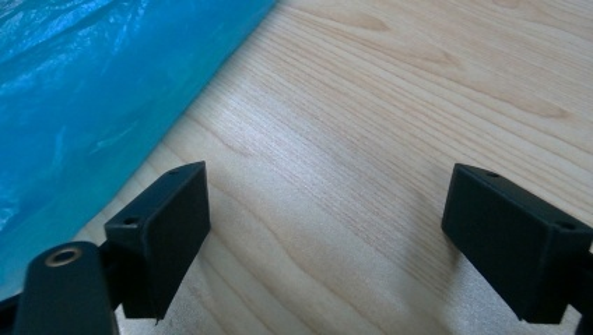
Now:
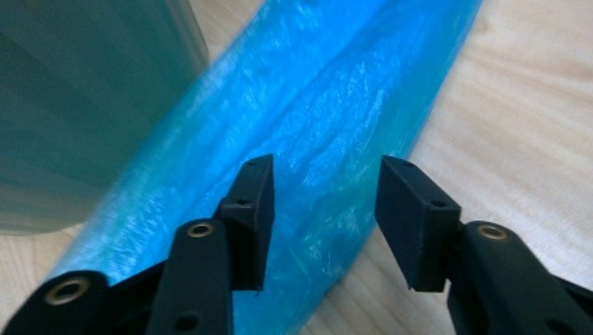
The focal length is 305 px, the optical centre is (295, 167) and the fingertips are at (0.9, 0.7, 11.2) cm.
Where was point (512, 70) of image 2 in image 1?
[318, 21]
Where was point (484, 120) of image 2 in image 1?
[285, 60]
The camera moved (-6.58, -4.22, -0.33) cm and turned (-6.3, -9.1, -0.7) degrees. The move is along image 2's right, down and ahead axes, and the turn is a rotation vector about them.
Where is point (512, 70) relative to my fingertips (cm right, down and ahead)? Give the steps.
Match in image 1: (318, 21)
Lens distortion: small
Corrected for the turn = (318, 21) rotated by (6.3, 9.1, 0.7) degrees = (373, -27)
Shift in x = 373 - 512 = -139 px
Pixels from centre = 373 - 295 = 78 px
Depth = (focal length · move right - pixels from centre · move ahead) / shift = (305 · (-6.58) - 78 · (-0.33)) / (-139) = (-2006.9 - (-25.74)) / (-139) = -1981.16 / (-139) = 14.3 cm
Right of the camera = (x - centre x) · depth / focal length = (512 - 295) · 14.3 / 305 = 10.2 cm
Down from the camera = (y - centre y) · depth / focal length = (70 - 167) · 14.3 / 305 = -4.5 cm
From the fingertips = (right, down, depth) - fingertips = (10.2, -4.5, 14.3) - (0.9, 0.7, 11.2) = (9.3, -5.2, 3.1) cm
Would closing now pinch that exact spot? no
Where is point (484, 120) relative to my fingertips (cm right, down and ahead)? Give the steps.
Match in image 1: (285, 60)
Lens distortion: small
Corrected for the turn = (285, 60) rotated by (6.3, 9.1, 0.7) degrees = (336, 20)
Shift in x = 336 - 484 = -148 px
Pixels from centre = 336 - 295 = 41 px
Depth = (focal length · move right - pixels from centre · move ahead) / shift = (305 · (-6.58) - 41 · (-0.33)) / (-148) = (-2006.9 - (-13.53)) / (-148) = -1993.37 / (-148) = 13.5 cm
Right of the camera = (x - centre x) · depth / focal length = (484 - 295) · 13.5 / 305 = 8.4 cm
Down from the camera = (y - centre y) · depth / focal length = (120 - 167) · 13.5 / 305 = -2.1 cm
From the fingertips = (right, down, depth) - fingertips = (8.4, -2.1, 13.5) - (0.9, 0.7, 11.2) = (7.5, -2.8, 2.3) cm
Would closing now pinch that exact spot? no
